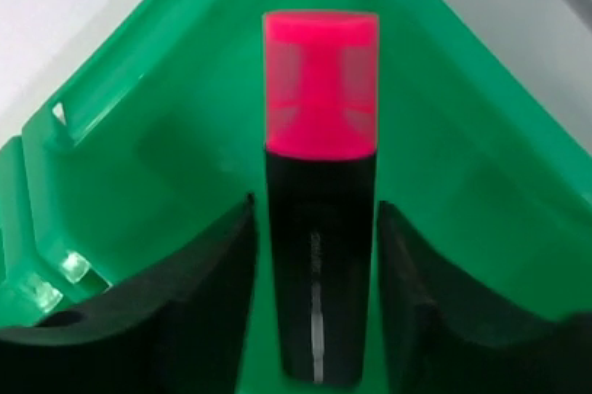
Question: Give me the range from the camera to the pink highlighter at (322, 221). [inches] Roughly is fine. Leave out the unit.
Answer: 5

